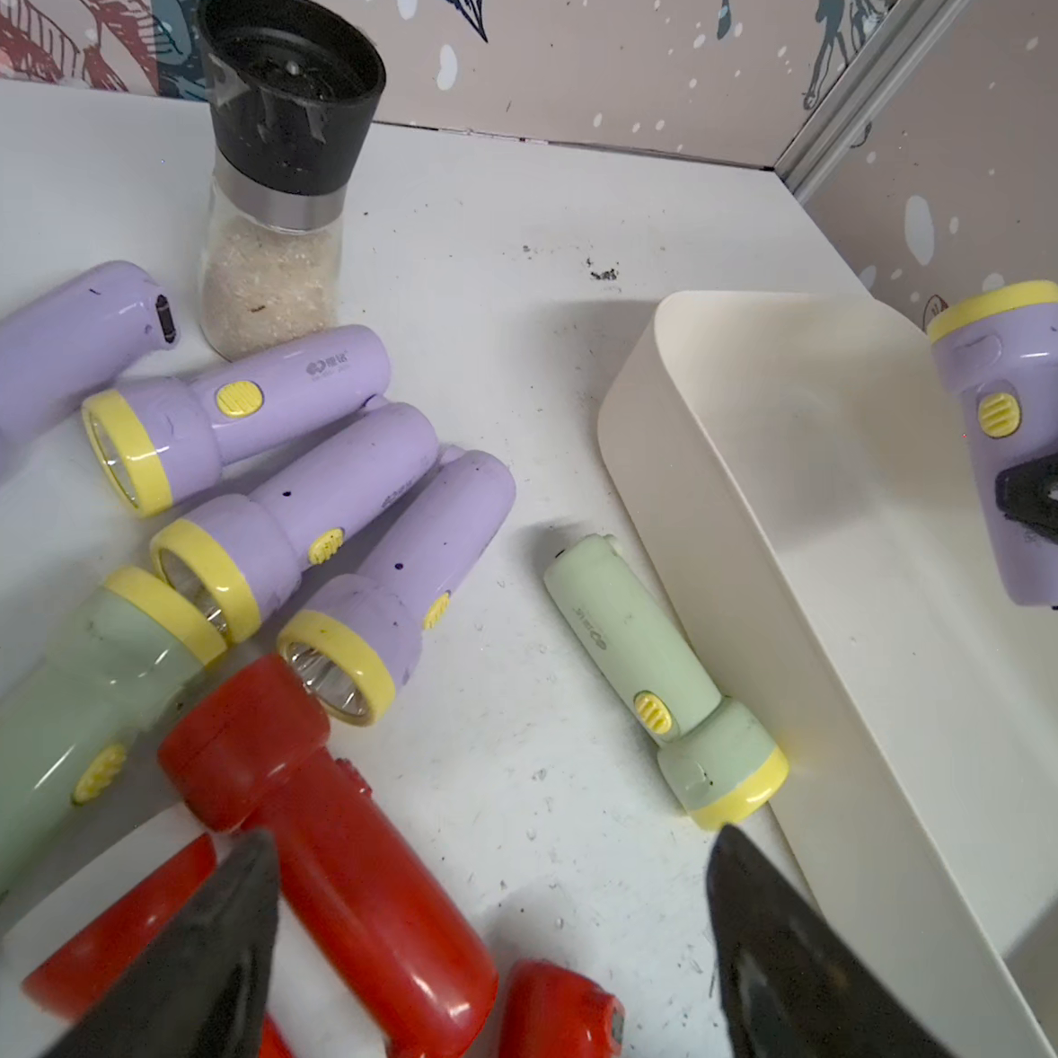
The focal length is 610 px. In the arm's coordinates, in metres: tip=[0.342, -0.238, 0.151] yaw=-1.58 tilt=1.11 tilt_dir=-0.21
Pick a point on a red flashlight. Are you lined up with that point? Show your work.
Red flashlight: at (560, 1011)
Spot straight below the gripper: (358, 896)
Offset right in the picture: about 0.066 m
Offset up in the picture: about -0.026 m
Picture right, in the arm's axes = (cos(yaw), sin(yaw)) = (cos(-1.58), sin(-1.58)) = (-0.009, -1.000)
Picture up, in the arm's axes = (-sin(yaw), cos(yaw)) = (1.000, -0.009)
Move = offset right * picture right + offset up * picture up = 0.066 * (-0.009, -1.000) + (-0.026) * (1.000, -0.009) = (-0.027, -0.066) m
Goal = tip + move = (0.342, -0.238) + (-0.027, -0.066) = (0.315, -0.304) m
Distance to move = sqrt((-0.027)^2 + (-0.066)^2) = 0.071 m
Lined up (within 0.02 m)? 0.071 >= 0.02, so no
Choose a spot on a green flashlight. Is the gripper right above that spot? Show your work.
Green flashlight: at (722, 761)
Spot straight below the gripper: (358, 896)
Offset right in the picture: about 0.136 m
Offset up in the picture: about 0.045 m
Picture right, in the arm's axes = (cos(yaw), sin(yaw)) = (cos(-1.58), sin(-1.58)) = (-0.009, -1.000)
Picture up, in the arm's axes = (-sin(yaw), cos(yaw)) = (1.000, -0.009)
Move = offset right * picture right + offset up * picture up = 0.136 * (-0.009, -1.000) + 0.045 * (1.000, -0.009) = (0.044, -0.136) m
Goal = tip + move = (0.342, -0.238) + (0.044, -0.136) = (0.386, -0.374) m
Distance to move = sqrt(0.044^2 + (-0.136)^2) = 0.143 m
Lined up (within 0.02 m)? 0.143 >= 0.02, so no
